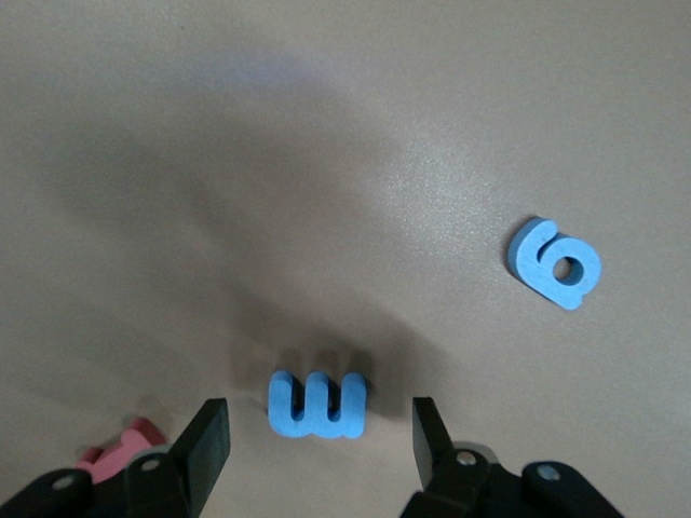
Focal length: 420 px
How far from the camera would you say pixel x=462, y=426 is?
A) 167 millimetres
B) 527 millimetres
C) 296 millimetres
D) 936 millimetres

A)

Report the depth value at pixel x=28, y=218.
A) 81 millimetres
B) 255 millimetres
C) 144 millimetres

C)

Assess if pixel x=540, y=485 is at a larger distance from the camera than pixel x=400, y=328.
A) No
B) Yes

A)

